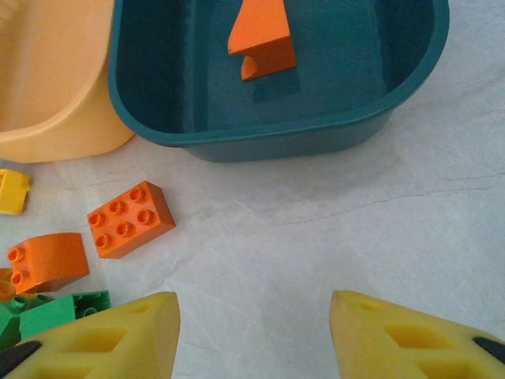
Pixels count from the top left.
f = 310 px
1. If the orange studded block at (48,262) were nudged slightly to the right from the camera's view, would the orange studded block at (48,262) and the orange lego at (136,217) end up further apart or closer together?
closer together
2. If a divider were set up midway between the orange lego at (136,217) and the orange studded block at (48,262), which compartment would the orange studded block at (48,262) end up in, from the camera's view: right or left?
left
